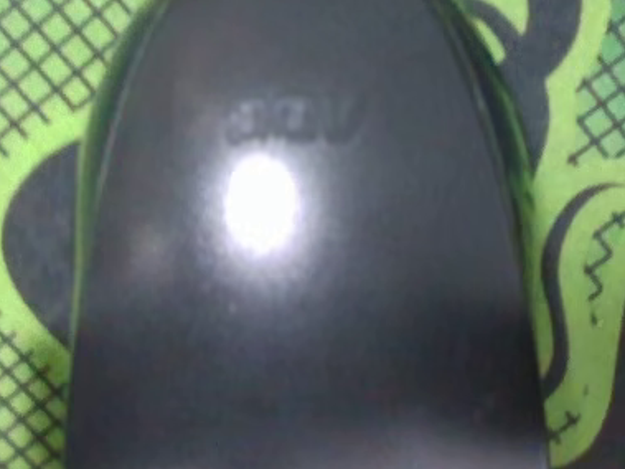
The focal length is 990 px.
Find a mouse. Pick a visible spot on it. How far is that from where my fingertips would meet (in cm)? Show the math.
Where the fingertips would meet: pixel (346, 406), depth ~ 12.0 cm
Mouse: pixel (302, 245), depth ~ 10.2 cm
Forward = object depth - fingertip depth = 10.2 - 12.0 = -1.8 cm
Right of the fingertips ~ -0.5 cm
Down from the fingertips ~ -2.1 cm
Straight-line distance = sqrt(forward**2 + right**2 + down**2) = sqrt((-1.8)**2 + (-0.5)**2 + (-2.1)**2) = 2.8 cm
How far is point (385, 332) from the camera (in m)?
0.10
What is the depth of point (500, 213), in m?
0.10
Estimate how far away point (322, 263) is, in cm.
10.2
